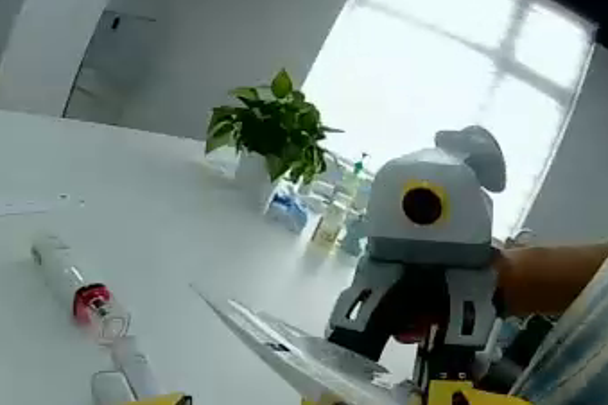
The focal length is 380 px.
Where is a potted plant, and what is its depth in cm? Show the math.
Pixel: (273, 128)
Edges: (238, 163), (311, 102)
Apparent size = √((311 - 238)² + (163 - 102)²) = 95 px
Physical size ≈ 28.4 cm
Distance from the camera = focal length × physical size / apparent size = 380 × 28.4 / 95 = 113.6 cm
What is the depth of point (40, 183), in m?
0.513
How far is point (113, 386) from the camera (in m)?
0.239
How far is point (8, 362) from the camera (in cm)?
21.3
